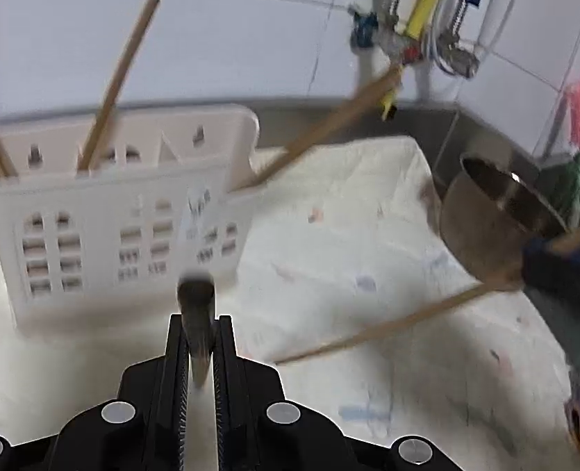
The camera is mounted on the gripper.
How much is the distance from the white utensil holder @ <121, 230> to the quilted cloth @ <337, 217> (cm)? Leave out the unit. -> 29.5
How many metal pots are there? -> One pot
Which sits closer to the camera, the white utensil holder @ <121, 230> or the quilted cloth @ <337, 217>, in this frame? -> white utensil holder
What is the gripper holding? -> There is a blurry, dark-tipped slender object between its black fingers.
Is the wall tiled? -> Yes, it is
